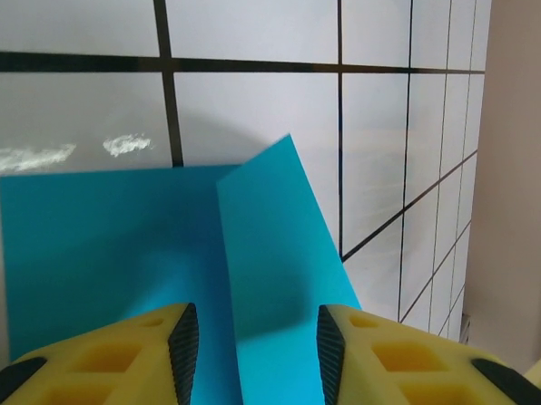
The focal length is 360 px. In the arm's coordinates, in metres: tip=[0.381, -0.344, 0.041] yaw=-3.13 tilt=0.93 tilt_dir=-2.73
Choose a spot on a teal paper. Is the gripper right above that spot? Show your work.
Teal paper: pixel (285, 268)
Where the gripper would land: (240, 313)
Offset right in the picture ~ 0.011 m
Offset up in the picture ~ 0.011 m
Picture right, in the arm's axes = (cos(yaw), sin(yaw)) = (cos(-3.13), sin(-3.13)) = (-1.000, -0.012)
Picture up, in the arm's axes = (-sin(yaw), cos(yaw)) = (0.012, -1.000)
Move = offset right * picture right + offset up * picture up = 0.011 * (-1.000, -0.012) + 0.011 * (0.012, -1.000) = (-0.011, -0.011) m
Goal = tip + move = (0.381, -0.344) + (-0.011, -0.011) = (0.370, -0.355) m
Distance to move = sqrt((-0.011)**2 + (-0.011)**2) = 0.016 m
Lined up (within 0.02 m)? 0.016 < 0.02, so yes
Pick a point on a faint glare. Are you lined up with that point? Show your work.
Faint glare: pixel (123, 144)
Where the gripper would land: (240, 313)
Offset right in the picture ~ -0.018 m
Offset up in the picture ~ 0.046 m
Picture right, in the arm's axes = (cos(yaw), sin(yaw)) = (cos(-3.13), sin(-3.13)) = (-1.000, -0.012)
Picture up, in the arm's axes = (-sin(yaw), cos(yaw)) = (0.012, -1.000)
Move = offset right * picture right + offset up * picture up = -0.018 * (-1.000, -0.012) + 0.046 * (0.012, -1.000) = (0.019, -0.046) m
Goal = tip + move = (0.381, -0.344) + (0.019, -0.046) = (0.400, -0.390) m
Distance to move = sqrt(0.019**2 + (-0.046)**2) = 0.050 m
Lined up (within 0.02 m)? 0.050 >= 0.02, so no
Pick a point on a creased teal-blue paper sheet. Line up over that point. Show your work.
Creased teal-blue paper sheet: pixel (105, 246)
Where the gripper would land: (240, 313)
Offset right in the picture ~ -0.025 m
Offset up in the picture ~ 0.020 m
Picture right, in the arm's axes = (cos(yaw), sin(yaw)) = (cos(-3.13), sin(-3.13)) = (-1.000, -0.012)
Picture up, in the arm's axes = (-sin(yaw), cos(yaw)) = (0.012, -1.000)
Move = offset right * picture right + offset up * picture up = -0.025 * (-1.000, -0.012) + 0.020 * (0.012, -1.000) = (0.025, -0.020) m
Goal = tip + move = (0.381, -0.344) + (0.025, -0.020) = (0.406, -0.364) m
Distance to move = sqrt(0.025**2 + (-0.020)**2) = 0.032 m
Lined up already (within 0.02 m)? 0.032 >= 0.02, so no
